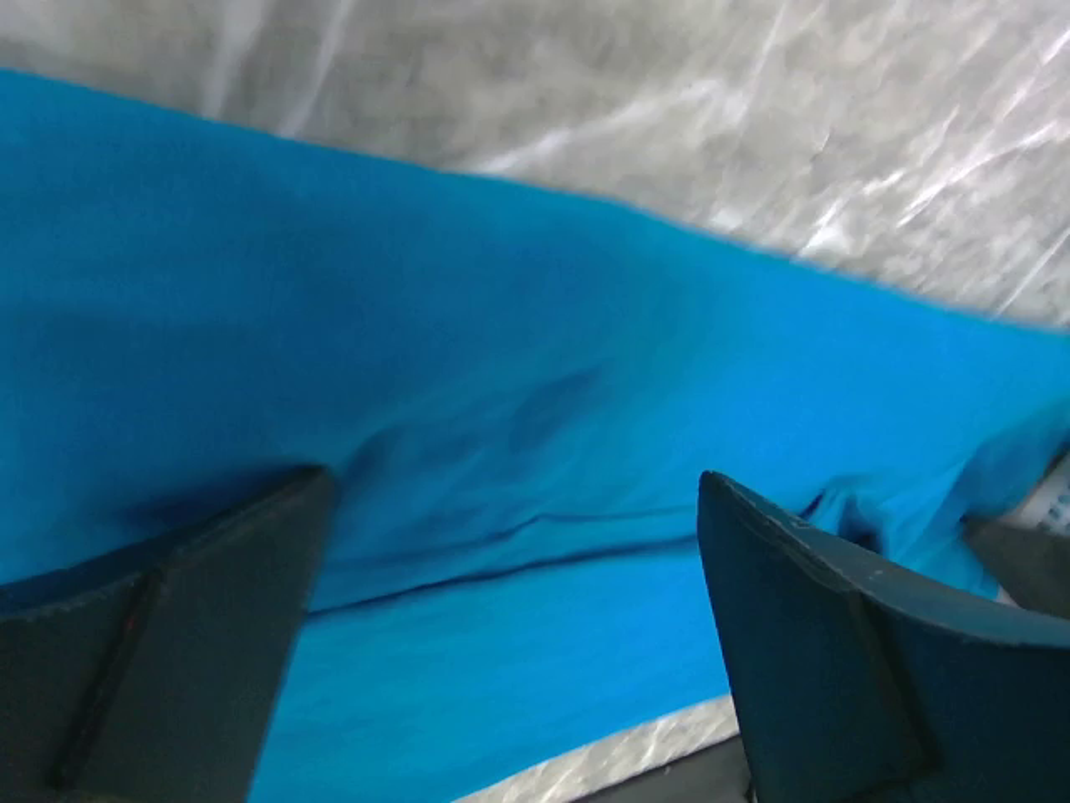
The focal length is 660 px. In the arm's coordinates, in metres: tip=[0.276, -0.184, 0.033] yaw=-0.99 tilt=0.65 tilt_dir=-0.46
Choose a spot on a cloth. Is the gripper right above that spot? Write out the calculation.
Cloth: pixel (502, 435)
Where the gripper would land: (466, 440)
Offset right in the picture ≈ 0.009 m
Offset up in the picture ≈ -0.002 m
Picture right, in the arm's axes = (cos(yaw), sin(yaw)) = (cos(-0.99), sin(-0.99)) = (0.549, -0.836)
Picture up, in the arm's axes = (-sin(yaw), cos(yaw)) = (0.836, 0.549)
Move = offset right × picture right + offset up × picture up = 0.009 × (0.549, -0.836) + (-0.002) × (0.836, 0.549) = (0.003, -0.009) m
New position = tip + move = (0.276, -0.184) + (0.003, -0.009) = (0.279, -0.193) m
Distance to move = √(0.003² + (-0.009)²) = 0.009 m
Lined up (within 0.02 m)? 0.009 < 0.02, so yes
